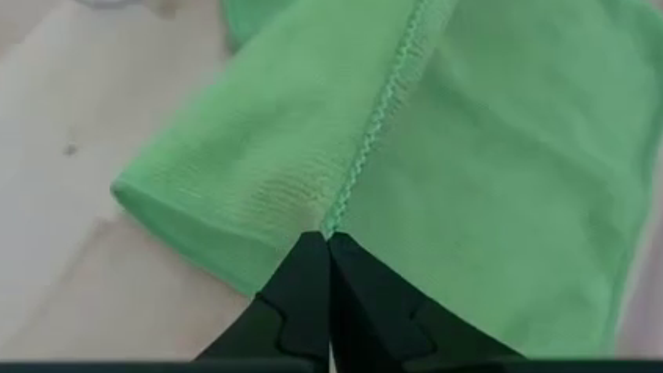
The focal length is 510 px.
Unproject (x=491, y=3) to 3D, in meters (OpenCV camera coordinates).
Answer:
(0.096, -0.111, 0.315)

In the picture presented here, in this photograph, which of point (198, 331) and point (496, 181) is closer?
point (198, 331)

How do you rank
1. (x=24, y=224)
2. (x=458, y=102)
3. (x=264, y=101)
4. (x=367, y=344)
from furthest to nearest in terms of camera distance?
(x=458, y=102) → (x=24, y=224) → (x=264, y=101) → (x=367, y=344)

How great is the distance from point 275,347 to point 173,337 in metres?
0.17

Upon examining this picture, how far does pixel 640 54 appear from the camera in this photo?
333mm

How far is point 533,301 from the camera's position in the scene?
0.26 meters

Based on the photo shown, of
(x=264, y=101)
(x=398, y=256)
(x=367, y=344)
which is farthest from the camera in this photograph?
(x=398, y=256)

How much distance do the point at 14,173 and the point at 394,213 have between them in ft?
0.59

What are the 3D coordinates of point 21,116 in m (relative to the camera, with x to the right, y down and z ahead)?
(-0.145, -0.032, 0.221)

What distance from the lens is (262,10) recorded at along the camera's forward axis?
0.26 metres

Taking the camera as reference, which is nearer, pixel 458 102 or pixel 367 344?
pixel 367 344

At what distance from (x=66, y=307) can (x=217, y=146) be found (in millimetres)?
105

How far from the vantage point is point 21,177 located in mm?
214

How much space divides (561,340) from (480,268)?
0.171 ft

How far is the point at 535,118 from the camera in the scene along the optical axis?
298mm

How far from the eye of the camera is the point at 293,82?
0.562 feet

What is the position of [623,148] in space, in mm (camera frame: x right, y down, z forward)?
(166, -22, 307)

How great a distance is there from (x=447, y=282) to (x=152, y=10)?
0.20m

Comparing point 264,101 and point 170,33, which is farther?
point 170,33

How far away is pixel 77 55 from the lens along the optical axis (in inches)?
9.30

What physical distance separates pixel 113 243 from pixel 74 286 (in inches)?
0.94

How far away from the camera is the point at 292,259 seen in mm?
91

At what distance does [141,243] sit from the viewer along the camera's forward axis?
0.726 ft
